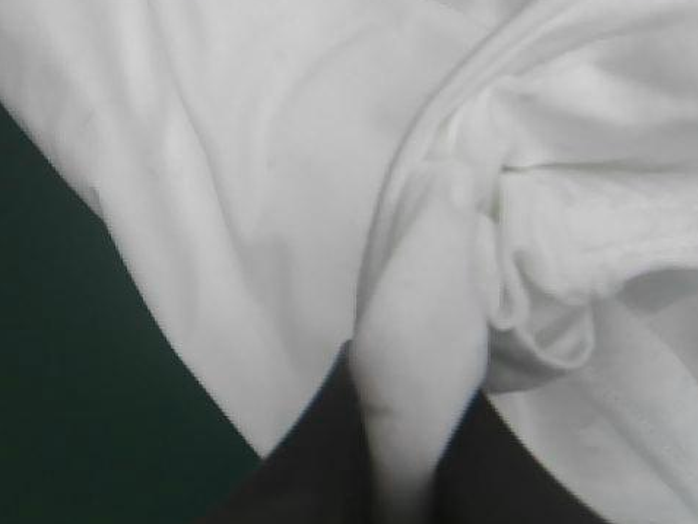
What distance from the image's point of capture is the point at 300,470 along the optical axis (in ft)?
0.27

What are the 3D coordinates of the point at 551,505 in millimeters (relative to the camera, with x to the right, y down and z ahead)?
(21, 25, 75)

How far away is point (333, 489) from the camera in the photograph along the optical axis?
0.08 meters

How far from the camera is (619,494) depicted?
17.9 centimetres

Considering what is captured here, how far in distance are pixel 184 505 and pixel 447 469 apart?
0.745 ft

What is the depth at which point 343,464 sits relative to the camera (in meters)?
0.08

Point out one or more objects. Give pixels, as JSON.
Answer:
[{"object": "T-shirt", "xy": [219, 149]}]

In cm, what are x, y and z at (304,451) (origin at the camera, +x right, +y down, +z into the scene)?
(-0.5, 2.2, 8.7)

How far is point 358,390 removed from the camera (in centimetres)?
10.1

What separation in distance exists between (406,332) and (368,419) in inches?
0.49

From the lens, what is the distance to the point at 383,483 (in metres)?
0.09

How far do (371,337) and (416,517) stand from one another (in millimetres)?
23

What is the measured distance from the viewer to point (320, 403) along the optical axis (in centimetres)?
9.8

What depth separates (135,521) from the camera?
297mm
